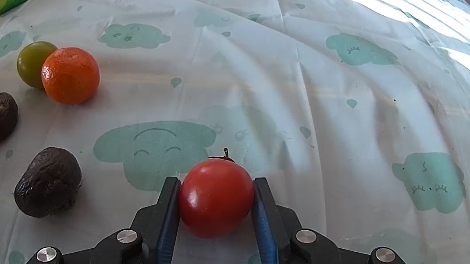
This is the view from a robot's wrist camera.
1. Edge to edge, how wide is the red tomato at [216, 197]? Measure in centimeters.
2.9 cm
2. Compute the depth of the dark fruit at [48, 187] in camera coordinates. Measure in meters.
0.103 m
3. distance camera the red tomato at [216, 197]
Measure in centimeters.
9.8 cm
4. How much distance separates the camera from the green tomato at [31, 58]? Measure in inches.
6.3 in
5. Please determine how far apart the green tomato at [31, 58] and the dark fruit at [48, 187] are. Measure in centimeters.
10.9 cm
